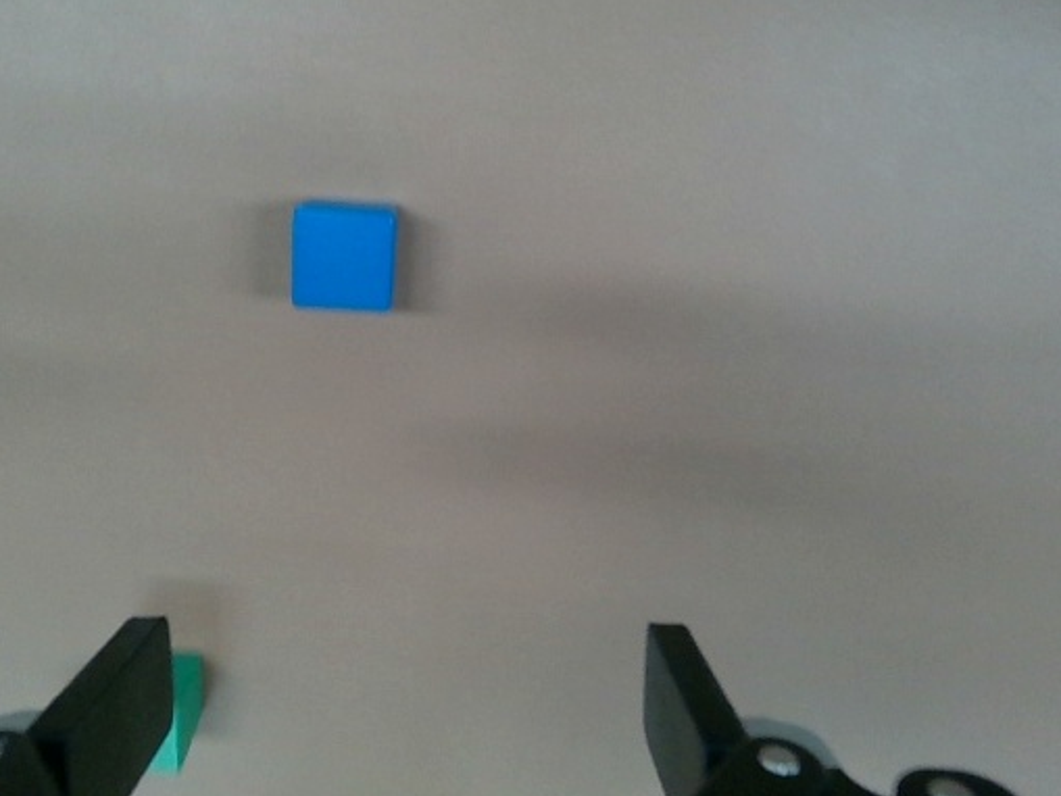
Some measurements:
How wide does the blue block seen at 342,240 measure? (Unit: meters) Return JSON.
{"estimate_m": 0.050}
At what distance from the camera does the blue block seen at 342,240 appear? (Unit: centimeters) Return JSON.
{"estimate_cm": 39.3}
